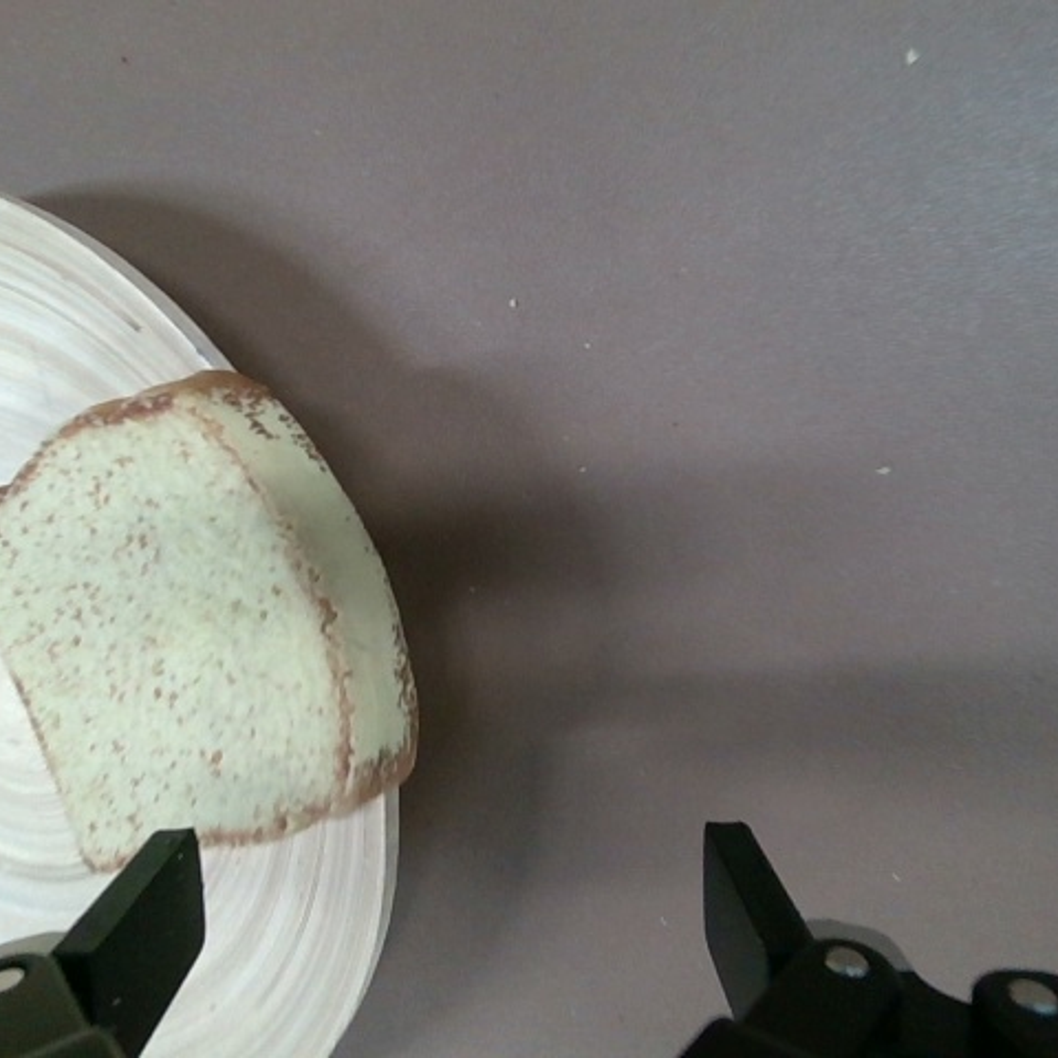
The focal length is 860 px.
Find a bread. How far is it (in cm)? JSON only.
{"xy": [175, 574], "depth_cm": 18.1}
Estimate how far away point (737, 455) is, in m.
0.20
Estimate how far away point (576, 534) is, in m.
0.22
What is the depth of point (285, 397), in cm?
23.5
